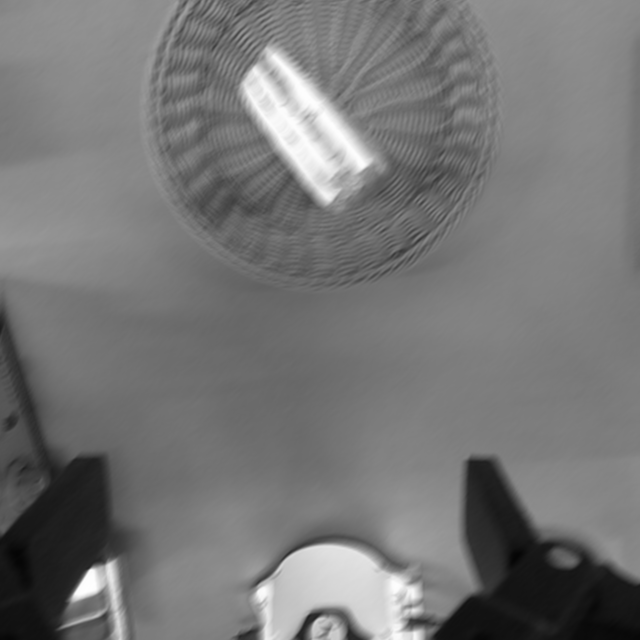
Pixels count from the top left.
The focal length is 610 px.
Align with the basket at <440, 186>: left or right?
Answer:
Right.
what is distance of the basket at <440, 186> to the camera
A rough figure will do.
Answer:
Somewhere near 0.54 metres.
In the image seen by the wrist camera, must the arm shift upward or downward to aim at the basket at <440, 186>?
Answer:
The gripper should go up.
